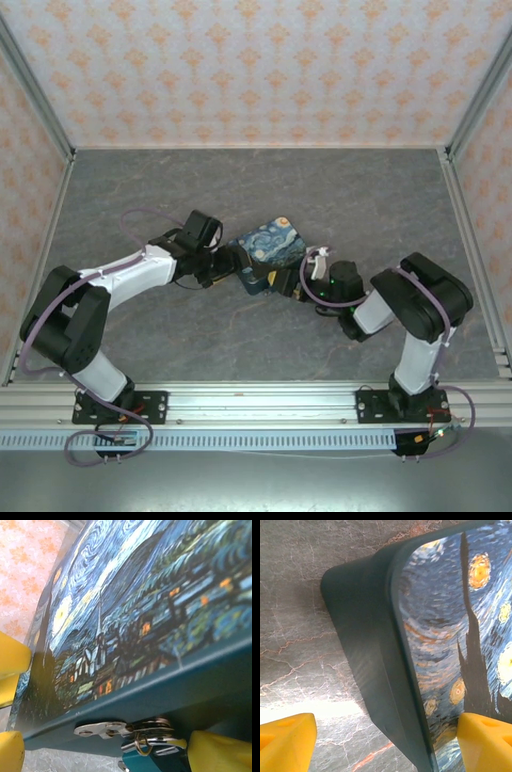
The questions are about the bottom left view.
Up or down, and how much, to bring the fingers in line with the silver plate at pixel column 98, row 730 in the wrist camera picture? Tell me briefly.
Go 0.017 metres up.

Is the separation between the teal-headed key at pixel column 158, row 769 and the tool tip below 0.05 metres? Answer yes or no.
Yes.

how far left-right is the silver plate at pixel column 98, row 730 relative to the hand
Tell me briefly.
Maybe 0.003 metres left.

